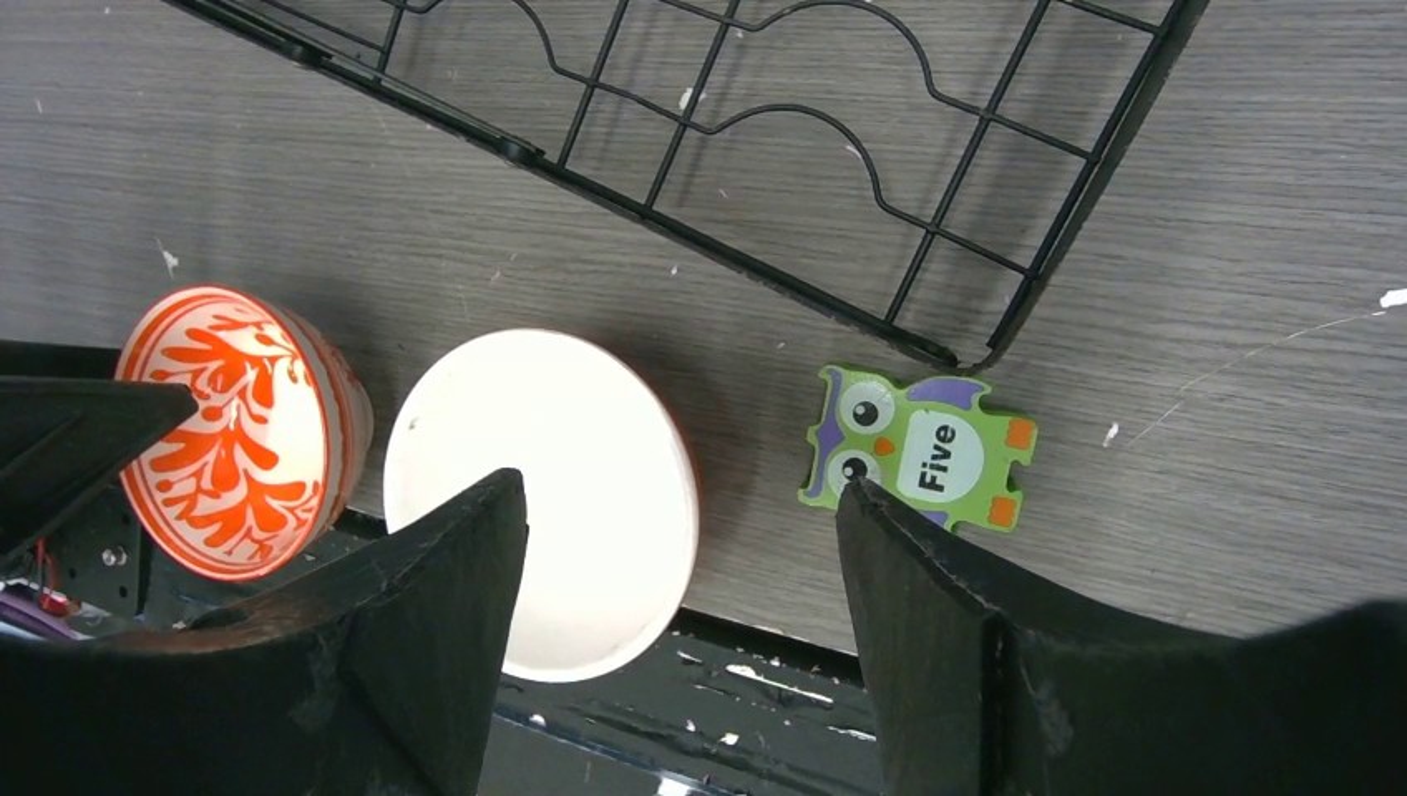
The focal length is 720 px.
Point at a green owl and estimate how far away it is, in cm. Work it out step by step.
Location: (911, 438)
Opposite edges: (812, 428), (1010, 463)
Size in pixels = sqrt((1010 - 812)^2 + (463 - 428)^2) = 201 px
Real size ≈ 6.2 cm
Distance from the camera = focal length * real size / size in pixels = 720 * 6.2 / 201 = 22.2 cm
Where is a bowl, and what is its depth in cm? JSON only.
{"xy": [236, 488], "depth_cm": 31.5}
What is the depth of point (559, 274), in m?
0.286
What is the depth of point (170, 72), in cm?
34.4
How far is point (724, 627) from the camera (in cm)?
28.0
